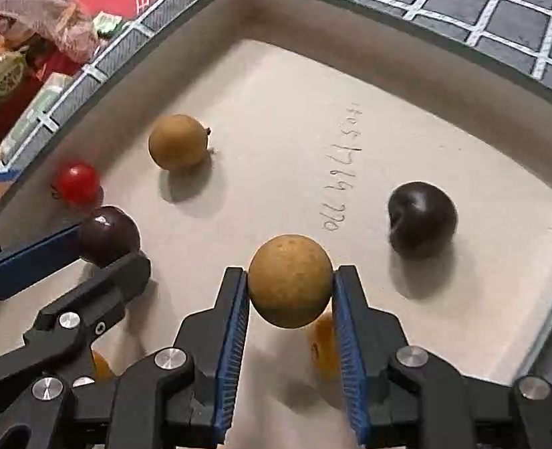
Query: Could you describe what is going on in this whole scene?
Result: Black robot gripper fingers hold a tan round fruit above a pale tray, and a second set of dark jaws at the left is next to a dark round fruit. Other round fruits in dark, tan, red and orange colours are spread around the tray, which has some handwriting on it. Plastic-wrapped items and a grid-like surface can be seen beyond the tray's edges.
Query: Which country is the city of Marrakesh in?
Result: Marrakesh is in Morocco.
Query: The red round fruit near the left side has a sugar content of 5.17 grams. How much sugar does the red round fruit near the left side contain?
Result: The red round fruit contains 5.17 grams of sugar.
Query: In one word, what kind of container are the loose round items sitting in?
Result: Tray
Query: Check whether the tan round fruit seen at <289, 279> lies at a greater depth than the dark purple plum seen at <108, 233>.
Result: No
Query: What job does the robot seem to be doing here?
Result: Picking up round fruits
